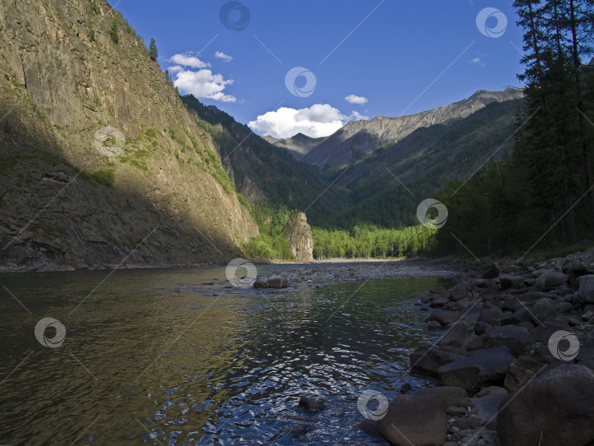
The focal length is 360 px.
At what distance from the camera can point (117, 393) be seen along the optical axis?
10309mm

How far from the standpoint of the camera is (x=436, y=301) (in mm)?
24933

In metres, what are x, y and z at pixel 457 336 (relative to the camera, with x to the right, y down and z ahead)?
(6.50, 4.60, 14.98)

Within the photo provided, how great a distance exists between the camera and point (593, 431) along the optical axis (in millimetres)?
6842

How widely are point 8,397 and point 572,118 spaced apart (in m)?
45.4

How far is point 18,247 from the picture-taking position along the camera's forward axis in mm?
64312

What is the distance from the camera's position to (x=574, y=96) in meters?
33.1

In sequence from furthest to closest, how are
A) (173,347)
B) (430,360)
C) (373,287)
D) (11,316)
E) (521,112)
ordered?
(521,112) > (373,287) > (11,316) > (173,347) > (430,360)

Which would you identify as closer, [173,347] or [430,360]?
[430,360]

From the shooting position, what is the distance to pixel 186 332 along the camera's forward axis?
1814 centimetres

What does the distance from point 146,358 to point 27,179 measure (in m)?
78.2

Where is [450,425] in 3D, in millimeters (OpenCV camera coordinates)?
(3420, 4540, 8260)

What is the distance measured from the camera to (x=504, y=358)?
10.8 metres

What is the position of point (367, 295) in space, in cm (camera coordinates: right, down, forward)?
(635, 657, 3333)

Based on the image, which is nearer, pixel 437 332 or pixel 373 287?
pixel 437 332

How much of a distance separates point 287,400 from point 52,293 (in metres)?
30.2

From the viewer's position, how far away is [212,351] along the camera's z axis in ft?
48.9

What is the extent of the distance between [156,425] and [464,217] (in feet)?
261

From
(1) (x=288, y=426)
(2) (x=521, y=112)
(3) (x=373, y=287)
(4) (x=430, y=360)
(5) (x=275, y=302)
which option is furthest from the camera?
(2) (x=521, y=112)

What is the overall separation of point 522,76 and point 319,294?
32.7 metres

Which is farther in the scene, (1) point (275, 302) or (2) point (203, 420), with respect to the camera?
(1) point (275, 302)

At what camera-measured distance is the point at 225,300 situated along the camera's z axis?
3045cm

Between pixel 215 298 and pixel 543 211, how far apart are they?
142ft
